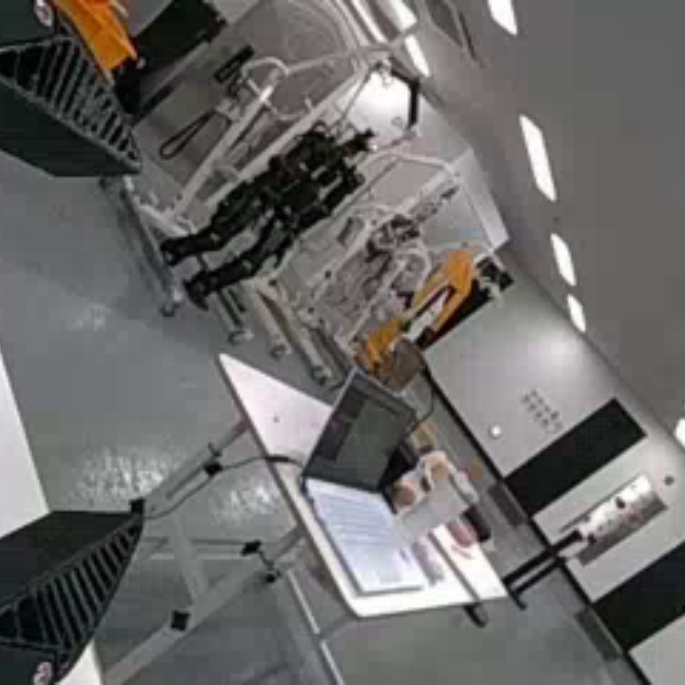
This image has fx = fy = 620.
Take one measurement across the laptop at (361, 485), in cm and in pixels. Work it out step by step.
Physical span ≈ 39.4 cm
Endpoints: (352, 375), (370, 591)
Span in the image = sqrt((370 - 352)^2 + (591 - 375)^2) = 217 px
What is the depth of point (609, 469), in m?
7.50
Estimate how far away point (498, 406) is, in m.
7.71
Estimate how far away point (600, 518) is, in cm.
746.2
